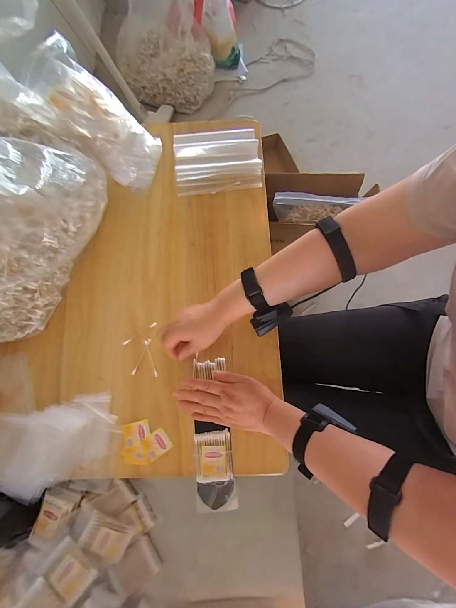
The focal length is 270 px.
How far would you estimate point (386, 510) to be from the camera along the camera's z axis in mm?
252

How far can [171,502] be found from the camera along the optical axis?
0.449 m

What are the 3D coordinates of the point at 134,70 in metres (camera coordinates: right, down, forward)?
(-0.425, -1.052, 1.260)

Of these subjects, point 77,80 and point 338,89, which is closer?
point 77,80

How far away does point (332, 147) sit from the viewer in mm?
1269

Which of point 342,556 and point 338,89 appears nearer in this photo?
point 342,556

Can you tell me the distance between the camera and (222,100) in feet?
4.386

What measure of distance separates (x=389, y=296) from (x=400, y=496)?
0.847 metres

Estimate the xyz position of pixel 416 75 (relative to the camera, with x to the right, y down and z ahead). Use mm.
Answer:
(949, -1141, 1393)

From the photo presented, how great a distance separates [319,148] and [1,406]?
1462 mm

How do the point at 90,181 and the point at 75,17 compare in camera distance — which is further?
the point at 75,17

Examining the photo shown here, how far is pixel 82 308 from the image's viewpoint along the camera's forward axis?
1.704 feet

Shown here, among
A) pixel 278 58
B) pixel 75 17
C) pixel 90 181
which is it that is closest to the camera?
pixel 90 181

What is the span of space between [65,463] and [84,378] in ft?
0.450

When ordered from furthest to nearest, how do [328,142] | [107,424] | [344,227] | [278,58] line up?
1. [278,58]
2. [328,142]
3. [107,424]
4. [344,227]

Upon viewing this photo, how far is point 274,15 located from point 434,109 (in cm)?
98.1

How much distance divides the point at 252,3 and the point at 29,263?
194.4cm

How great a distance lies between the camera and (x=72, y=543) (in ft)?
1.290

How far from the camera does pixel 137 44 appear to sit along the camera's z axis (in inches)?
50.32

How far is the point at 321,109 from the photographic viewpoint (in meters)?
1.328

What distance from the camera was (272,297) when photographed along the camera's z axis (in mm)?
411

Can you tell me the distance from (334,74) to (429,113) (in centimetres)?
50.7

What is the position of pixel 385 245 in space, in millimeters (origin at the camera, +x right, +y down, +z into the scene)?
(191, -69, 325)
